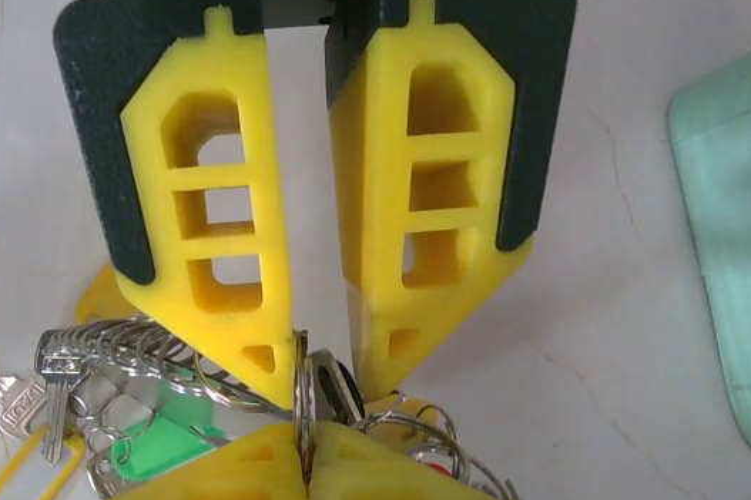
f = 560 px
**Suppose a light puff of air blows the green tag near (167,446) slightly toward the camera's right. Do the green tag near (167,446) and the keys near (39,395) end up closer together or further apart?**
further apart

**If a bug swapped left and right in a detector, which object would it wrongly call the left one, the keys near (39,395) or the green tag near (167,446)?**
the green tag

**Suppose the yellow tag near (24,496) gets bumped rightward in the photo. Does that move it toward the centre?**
yes

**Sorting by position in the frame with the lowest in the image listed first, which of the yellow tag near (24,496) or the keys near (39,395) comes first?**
the yellow tag

